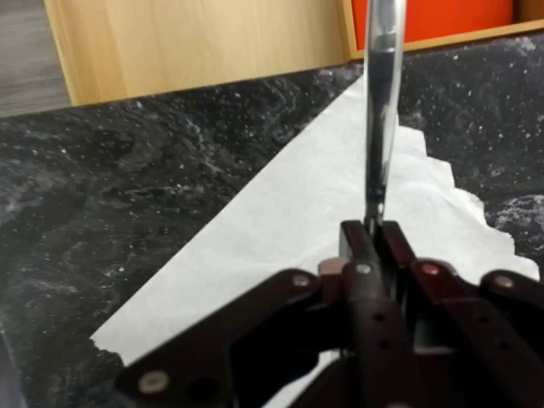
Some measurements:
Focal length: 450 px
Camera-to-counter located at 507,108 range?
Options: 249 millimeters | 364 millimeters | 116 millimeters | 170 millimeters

249 millimeters

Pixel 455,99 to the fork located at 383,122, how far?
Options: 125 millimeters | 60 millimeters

125 millimeters

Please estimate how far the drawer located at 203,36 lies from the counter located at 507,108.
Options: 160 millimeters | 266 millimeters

266 millimeters

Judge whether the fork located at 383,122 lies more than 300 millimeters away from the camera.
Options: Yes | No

No

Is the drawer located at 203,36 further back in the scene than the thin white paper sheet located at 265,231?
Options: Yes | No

Yes

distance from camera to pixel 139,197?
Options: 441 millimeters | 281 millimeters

281 millimeters

